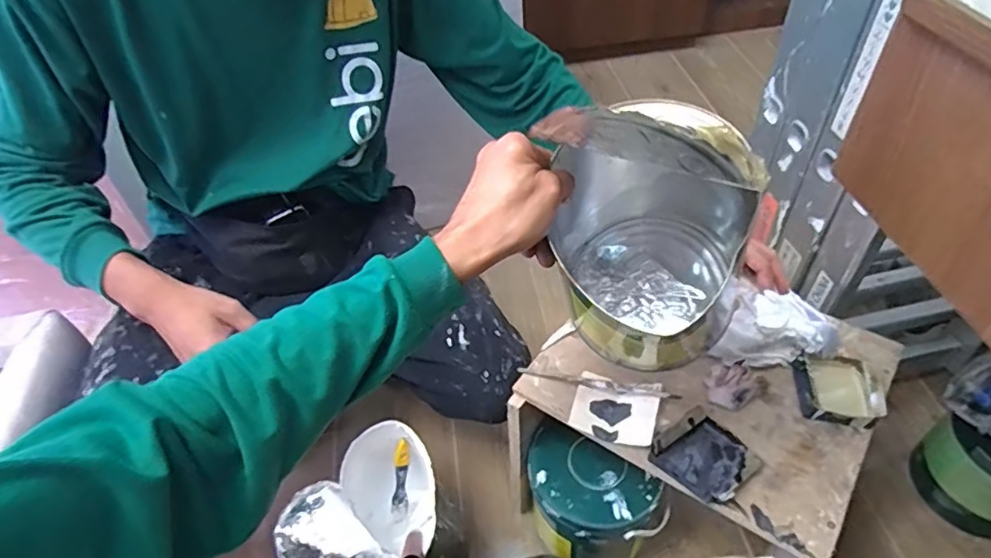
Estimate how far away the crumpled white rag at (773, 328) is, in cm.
71.2
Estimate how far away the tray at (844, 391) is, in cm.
65.9
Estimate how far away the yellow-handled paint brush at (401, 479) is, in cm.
86.7
